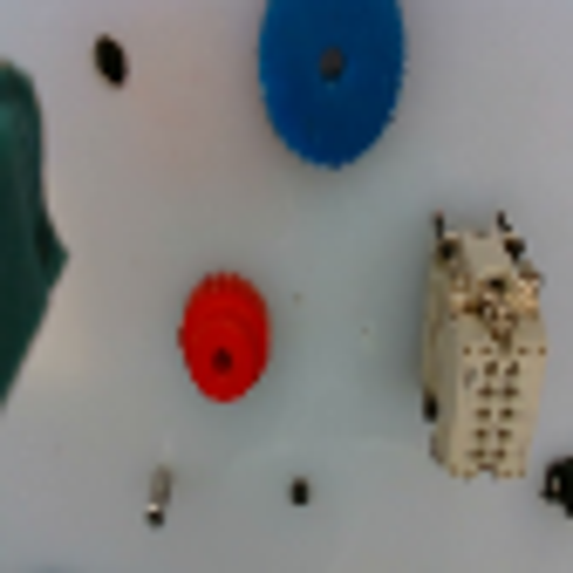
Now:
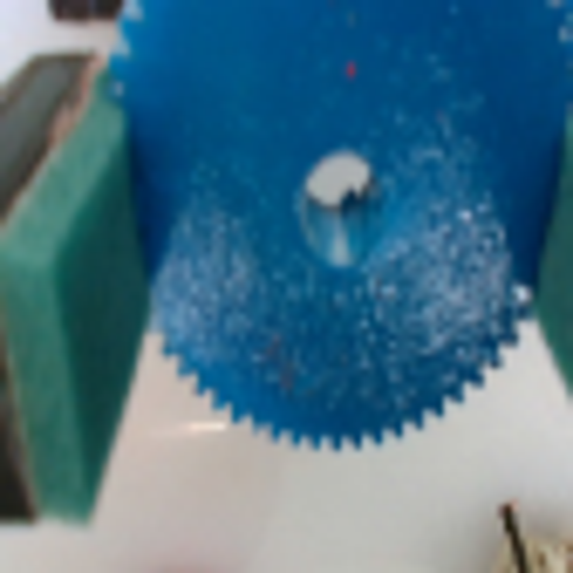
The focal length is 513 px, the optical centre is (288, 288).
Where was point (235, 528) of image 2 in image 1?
out of view
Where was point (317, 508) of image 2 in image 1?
out of view
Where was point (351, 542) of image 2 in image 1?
out of view
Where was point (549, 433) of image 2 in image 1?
out of view
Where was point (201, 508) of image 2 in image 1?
out of view
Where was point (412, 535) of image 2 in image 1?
out of view
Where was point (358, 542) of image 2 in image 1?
out of view
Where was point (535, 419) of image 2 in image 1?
out of view
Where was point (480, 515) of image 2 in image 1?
out of view
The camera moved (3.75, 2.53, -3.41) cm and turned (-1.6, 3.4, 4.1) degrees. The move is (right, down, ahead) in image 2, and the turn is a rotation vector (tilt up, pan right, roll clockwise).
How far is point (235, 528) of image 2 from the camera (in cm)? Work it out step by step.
Same point in image 1: out of view, so can't triangulate
Estimated depth: about 33.8 cm
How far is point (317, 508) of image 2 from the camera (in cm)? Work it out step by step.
Same point in image 1: out of view, so can't triangulate
Estimated depth: about 33.0 cm
